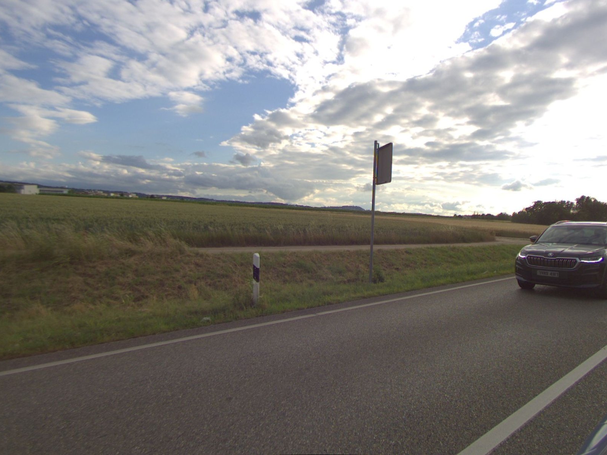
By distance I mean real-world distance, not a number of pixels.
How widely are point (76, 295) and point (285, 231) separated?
36.2ft

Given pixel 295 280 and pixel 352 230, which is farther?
pixel 352 230

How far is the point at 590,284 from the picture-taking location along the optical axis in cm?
753

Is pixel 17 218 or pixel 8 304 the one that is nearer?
pixel 8 304

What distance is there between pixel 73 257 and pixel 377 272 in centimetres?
757

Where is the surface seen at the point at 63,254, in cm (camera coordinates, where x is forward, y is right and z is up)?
(854, -526, -58)

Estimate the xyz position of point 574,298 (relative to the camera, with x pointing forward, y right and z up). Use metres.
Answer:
(7.59, 5.65, -1.42)

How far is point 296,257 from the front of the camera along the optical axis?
477 inches

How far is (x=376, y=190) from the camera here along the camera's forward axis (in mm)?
10352

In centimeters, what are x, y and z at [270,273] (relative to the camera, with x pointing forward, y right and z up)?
(1068, -91, -123)

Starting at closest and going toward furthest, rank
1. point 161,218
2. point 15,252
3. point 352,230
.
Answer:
point 15,252 → point 161,218 → point 352,230

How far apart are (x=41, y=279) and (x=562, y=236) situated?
12413mm

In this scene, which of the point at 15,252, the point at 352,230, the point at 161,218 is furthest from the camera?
the point at 352,230

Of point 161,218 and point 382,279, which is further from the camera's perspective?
point 161,218

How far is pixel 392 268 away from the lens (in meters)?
13.2

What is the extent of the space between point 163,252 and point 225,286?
6.50ft

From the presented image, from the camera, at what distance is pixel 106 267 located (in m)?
8.81

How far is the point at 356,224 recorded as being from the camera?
2310 cm

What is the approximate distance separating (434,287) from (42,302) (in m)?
8.22

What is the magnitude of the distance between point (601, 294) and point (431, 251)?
8.59 meters

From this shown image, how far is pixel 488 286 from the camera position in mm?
9057

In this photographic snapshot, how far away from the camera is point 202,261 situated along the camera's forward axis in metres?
10.3

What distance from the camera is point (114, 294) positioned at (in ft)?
26.5
